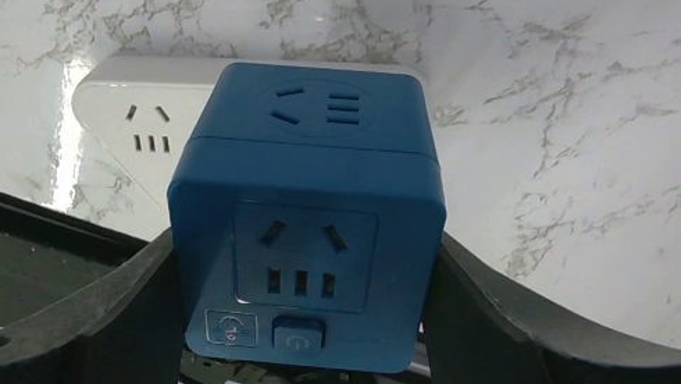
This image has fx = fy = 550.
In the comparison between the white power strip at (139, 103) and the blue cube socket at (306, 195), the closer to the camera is the blue cube socket.
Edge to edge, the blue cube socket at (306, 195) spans 0.058 meters.
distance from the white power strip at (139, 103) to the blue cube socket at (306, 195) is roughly 0.136 meters
